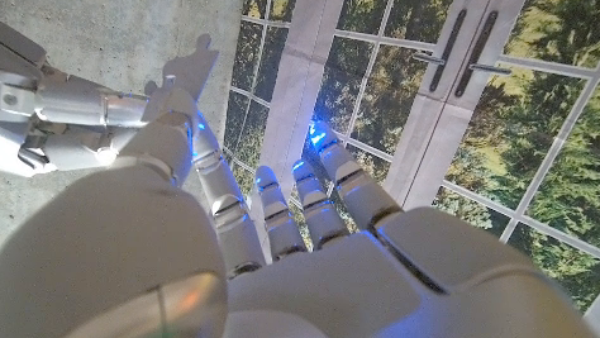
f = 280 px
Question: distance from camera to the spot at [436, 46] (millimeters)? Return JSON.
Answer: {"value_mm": 532}

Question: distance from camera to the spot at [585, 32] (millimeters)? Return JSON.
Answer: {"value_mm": 414}

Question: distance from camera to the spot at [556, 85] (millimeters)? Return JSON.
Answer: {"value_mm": 432}

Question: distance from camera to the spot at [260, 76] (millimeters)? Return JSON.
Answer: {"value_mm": 849}

